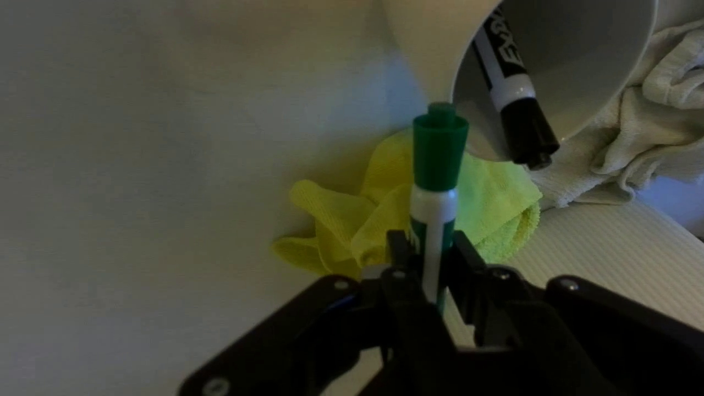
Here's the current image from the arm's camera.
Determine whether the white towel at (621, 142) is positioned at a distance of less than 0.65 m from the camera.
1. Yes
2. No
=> 1
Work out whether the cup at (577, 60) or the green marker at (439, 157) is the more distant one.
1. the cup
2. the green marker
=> 1
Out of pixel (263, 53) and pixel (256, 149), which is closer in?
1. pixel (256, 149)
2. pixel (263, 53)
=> 2
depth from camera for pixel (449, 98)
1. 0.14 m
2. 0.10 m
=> 1
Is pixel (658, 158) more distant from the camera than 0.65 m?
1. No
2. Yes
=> 1
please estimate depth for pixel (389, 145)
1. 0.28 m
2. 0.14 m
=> 1
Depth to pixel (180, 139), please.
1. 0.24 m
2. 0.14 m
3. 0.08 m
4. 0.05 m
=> 1
